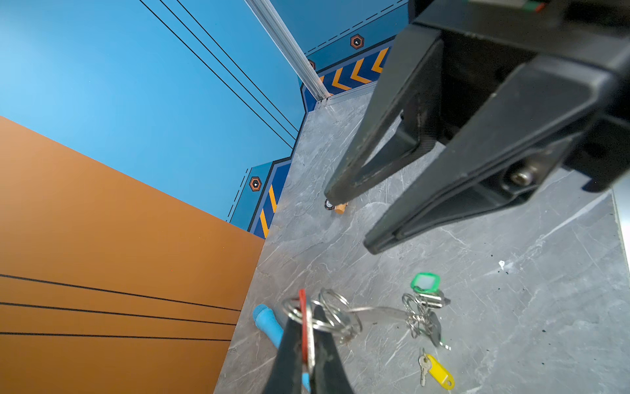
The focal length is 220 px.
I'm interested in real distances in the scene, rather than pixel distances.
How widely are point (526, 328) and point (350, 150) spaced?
410 mm

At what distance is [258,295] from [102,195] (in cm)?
42.7

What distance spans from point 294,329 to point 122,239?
1.721ft

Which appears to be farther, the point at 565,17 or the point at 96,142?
the point at 96,142

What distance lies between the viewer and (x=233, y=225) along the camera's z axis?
63.5 centimetres

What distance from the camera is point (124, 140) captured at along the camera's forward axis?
1.482ft

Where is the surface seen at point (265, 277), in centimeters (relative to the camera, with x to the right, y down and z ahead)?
(-12.1, 23.0, 64.7)

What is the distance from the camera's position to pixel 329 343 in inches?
2.83

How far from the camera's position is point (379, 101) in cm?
10.0

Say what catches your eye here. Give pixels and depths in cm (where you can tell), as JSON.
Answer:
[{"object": "dark tag", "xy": [435, 329], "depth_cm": 37.0}, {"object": "keyring", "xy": [376, 310]}, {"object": "green tag", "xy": [425, 283], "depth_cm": 40.8}]

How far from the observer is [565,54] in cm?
6.3

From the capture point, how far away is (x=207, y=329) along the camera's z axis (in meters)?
0.575

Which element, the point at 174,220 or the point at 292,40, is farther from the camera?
the point at 292,40

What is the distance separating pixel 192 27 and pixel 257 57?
200 millimetres

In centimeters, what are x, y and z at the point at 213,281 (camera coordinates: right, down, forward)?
(-24.8, 22.0, 58.8)

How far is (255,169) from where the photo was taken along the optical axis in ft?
2.288

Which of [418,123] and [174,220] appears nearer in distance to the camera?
[418,123]

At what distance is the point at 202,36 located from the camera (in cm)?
57.4
